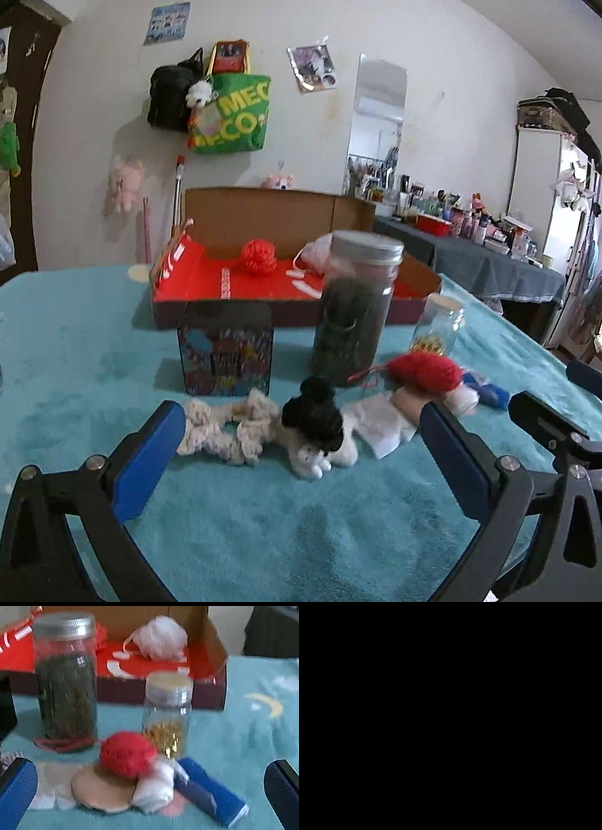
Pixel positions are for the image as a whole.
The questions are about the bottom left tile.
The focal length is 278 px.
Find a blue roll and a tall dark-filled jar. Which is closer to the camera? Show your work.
Blue roll: pixel (210, 795), depth ≈ 19.5 cm
Tall dark-filled jar: pixel (65, 674), depth ≈ 22.3 cm
Comparison: 19.5 < 22.3
Closer to the camera: blue roll
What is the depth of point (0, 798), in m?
0.08
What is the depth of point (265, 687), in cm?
41.3
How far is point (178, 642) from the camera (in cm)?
48.3
